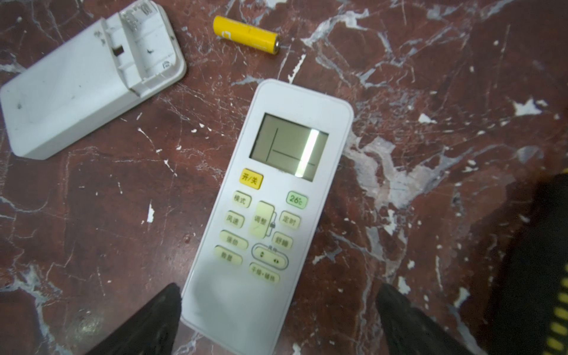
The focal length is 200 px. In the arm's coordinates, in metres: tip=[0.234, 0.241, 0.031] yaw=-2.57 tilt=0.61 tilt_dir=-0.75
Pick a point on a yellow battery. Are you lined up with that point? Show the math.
Yellow battery: pixel (247, 35)
Where the gripper would land if lowered straight down: (276, 288)
Offset right in the image ≈ -0.018 m
Offset up in the image ≈ 0.136 m
Image right, in the arm's axes = (cos(yaw), sin(yaw)) = (cos(-2.57), sin(-2.57)) = (-0.841, -0.541)
Image up, in the arm's axes = (-sin(yaw), cos(yaw)) = (0.541, -0.841)
Move = offset right * image right + offset up * image up = -0.018 * (-0.841, -0.541) + 0.136 * (0.541, -0.841) = (0.089, -0.105) m
Target = tip + move = (0.234, 0.241) + (0.089, -0.105) = (0.323, 0.136) m
Length of the move = sqrt(0.089^2 + (-0.105)^2) = 0.138 m
Lined up (within 0.02 m)? 0.138 >= 0.02, so no
